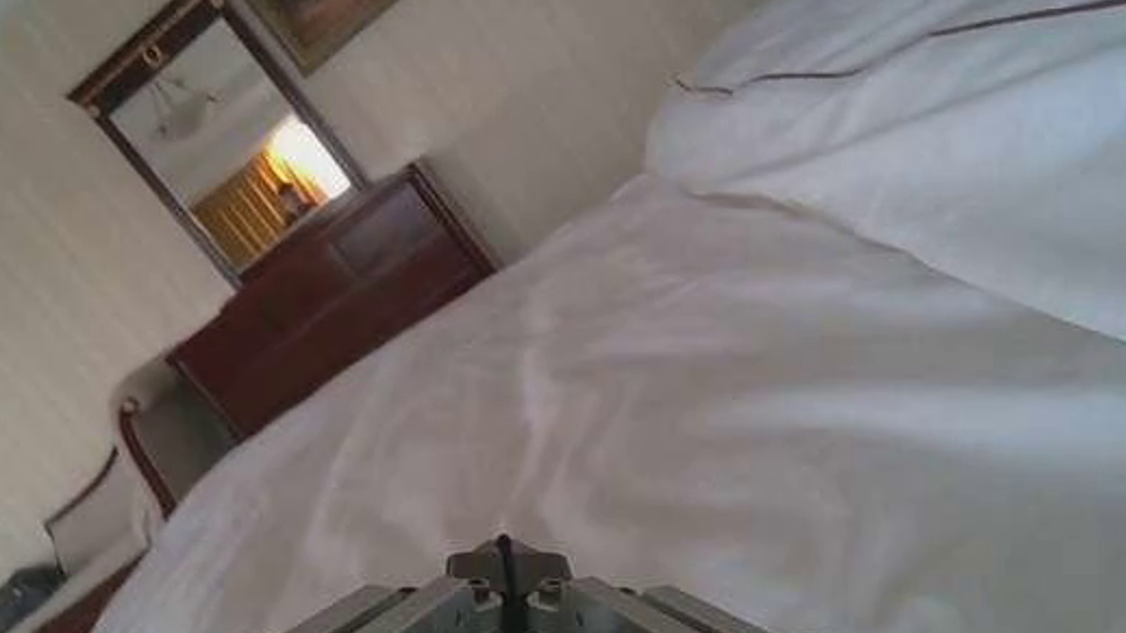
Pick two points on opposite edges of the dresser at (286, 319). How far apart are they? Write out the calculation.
Physical span ≈ 117.3 cm
Edges: (192, 383), (452, 209)
Span in the image = √((452 − 192)² + (383 − 209)²) = 313 px
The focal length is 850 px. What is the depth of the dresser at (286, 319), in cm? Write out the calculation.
Distance = focal length × physical span ÷ span in the image = 850 × 117.3 ÷ 313 = 318.5 cm
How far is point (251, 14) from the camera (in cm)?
325.8
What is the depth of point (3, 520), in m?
3.88
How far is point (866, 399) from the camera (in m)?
0.42
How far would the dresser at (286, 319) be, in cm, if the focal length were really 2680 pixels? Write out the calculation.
Distance = focal length × physical span ÷ span in the image = 2680 × 117.3 ÷ 313 = 1004.4 cm
